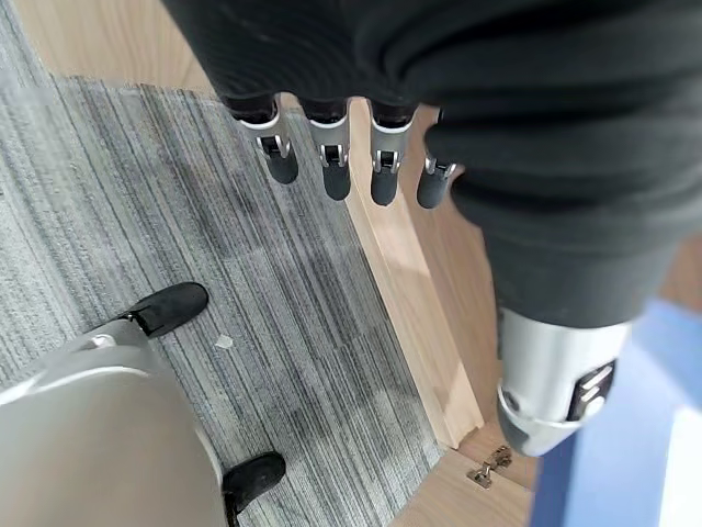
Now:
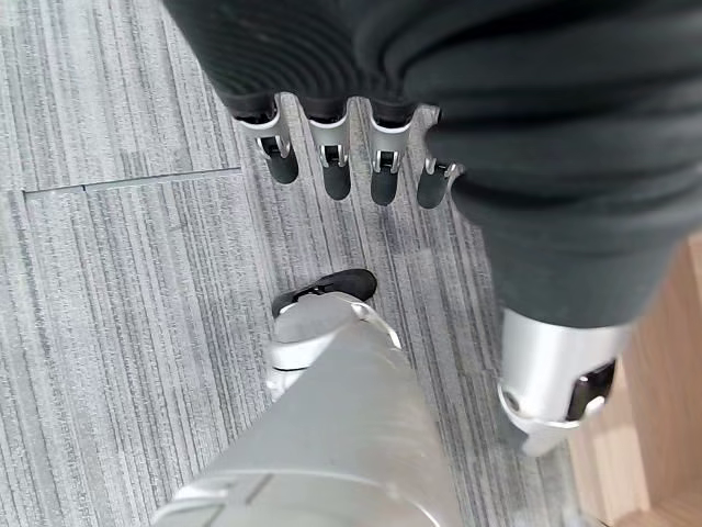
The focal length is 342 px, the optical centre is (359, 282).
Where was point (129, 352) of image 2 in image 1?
out of view
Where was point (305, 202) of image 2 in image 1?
[97, 221]
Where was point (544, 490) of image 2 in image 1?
[404, 434]
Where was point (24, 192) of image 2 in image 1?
out of view
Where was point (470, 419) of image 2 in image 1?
[329, 396]
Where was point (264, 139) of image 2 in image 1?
on the gripper
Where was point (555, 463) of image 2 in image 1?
[410, 408]
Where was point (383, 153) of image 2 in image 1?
on the gripper
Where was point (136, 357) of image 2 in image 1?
out of view
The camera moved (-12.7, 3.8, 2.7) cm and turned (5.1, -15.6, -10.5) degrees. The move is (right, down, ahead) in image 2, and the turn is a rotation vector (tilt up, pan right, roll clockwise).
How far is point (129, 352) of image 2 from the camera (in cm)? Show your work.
In image 1: out of view, so can't triangulate
Estimated depth ≈ 49.7 cm
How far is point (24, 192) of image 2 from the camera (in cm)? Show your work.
In image 1: out of view, so can't triangulate
Estimated depth ≈ 47.3 cm
